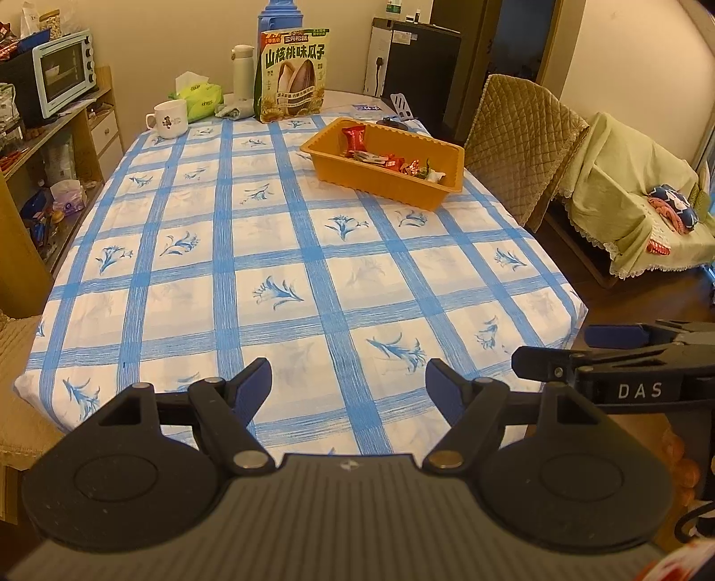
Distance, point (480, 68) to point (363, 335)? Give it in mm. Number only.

3031

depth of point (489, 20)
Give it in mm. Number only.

2012

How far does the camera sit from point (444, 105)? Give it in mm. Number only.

1230

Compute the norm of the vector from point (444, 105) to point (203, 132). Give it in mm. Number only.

996

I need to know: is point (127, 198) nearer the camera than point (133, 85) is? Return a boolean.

True

